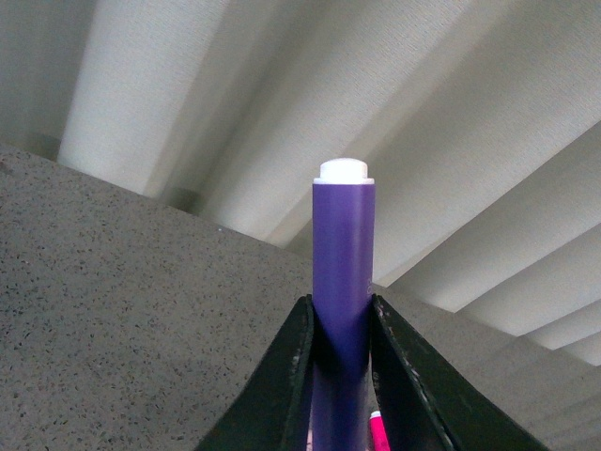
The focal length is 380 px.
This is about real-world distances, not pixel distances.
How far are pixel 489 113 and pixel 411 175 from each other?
0.293ft

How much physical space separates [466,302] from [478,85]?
33.0 centimetres

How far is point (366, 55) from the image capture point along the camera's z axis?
0.872 feet

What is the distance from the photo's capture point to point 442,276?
51.7cm

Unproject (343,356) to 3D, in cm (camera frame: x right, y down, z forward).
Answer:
(1.0, 3.0, 8.8)

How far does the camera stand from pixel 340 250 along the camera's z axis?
8.6 cm

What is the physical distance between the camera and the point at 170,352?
26.2 cm

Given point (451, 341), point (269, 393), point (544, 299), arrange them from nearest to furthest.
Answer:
point (269, 393) → point (451, 341) → point (544, 299)

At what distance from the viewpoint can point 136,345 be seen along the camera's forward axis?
25.0cm

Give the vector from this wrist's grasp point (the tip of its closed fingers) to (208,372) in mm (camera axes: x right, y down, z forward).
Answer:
(-75, 80, 167)

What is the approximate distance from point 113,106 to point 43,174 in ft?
0.264

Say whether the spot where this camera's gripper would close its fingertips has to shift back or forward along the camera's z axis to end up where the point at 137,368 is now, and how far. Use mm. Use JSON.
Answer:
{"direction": "forward", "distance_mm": 139}

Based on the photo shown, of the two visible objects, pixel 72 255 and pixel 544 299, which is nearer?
pixel 72 255

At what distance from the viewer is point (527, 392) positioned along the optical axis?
538mm

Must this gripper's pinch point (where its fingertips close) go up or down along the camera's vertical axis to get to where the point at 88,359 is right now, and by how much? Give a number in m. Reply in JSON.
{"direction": "down", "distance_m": 0.057}

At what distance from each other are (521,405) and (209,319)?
0.458 metres

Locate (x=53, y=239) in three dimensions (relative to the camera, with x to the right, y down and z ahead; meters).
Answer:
(-0.176, 0.006, 0.266)

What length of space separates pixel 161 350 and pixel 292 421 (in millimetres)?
224

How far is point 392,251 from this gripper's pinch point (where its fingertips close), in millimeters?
348

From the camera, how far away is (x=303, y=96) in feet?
0.993

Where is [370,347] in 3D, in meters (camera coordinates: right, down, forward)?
(0.018, 0.029, 0.095)

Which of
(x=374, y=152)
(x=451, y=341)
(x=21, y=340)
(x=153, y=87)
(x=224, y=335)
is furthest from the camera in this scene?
(x=451, y=341)

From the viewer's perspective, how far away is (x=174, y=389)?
0.246 metres

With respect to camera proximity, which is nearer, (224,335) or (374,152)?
(224,335)

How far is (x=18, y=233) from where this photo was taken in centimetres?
25.3

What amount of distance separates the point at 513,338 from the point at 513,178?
377 mm
